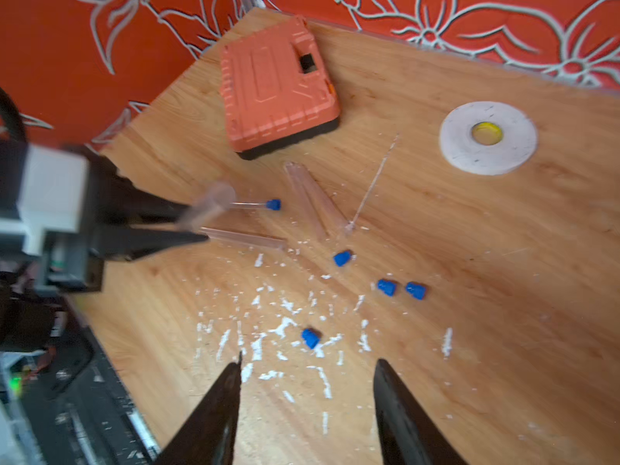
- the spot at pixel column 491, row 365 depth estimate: 11.0 inches
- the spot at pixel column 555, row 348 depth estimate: 10.8 inches
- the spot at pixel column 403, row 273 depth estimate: 13.1 inches
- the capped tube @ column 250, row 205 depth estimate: 16.6 inches
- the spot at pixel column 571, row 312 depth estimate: 11.2 inches
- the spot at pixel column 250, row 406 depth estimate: 12.1 inches
